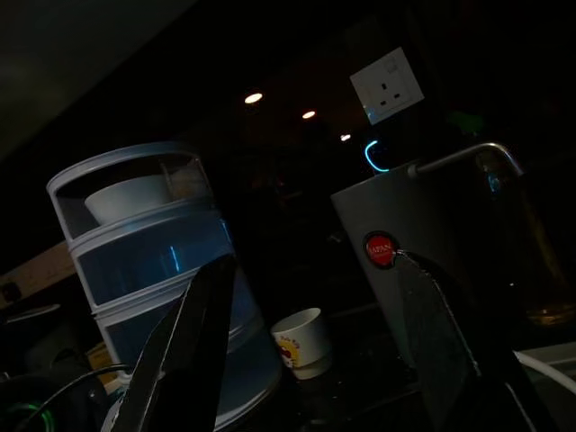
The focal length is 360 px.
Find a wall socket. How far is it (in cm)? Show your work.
Position in the image: (389, 83)
Endpoints: (374, 62), (399, 111)
Size in pixels = √((399 − 374)² + (111 − 62)²) = 55 px
True size ≈ 8.9 cm
Distance from the camera = focal length × true size ÷ size in pixels = 360 × 8.9 ÷ 55 = 58.3 cm
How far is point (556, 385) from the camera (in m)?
0.341
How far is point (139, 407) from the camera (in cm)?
6.1
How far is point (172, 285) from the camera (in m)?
0.512
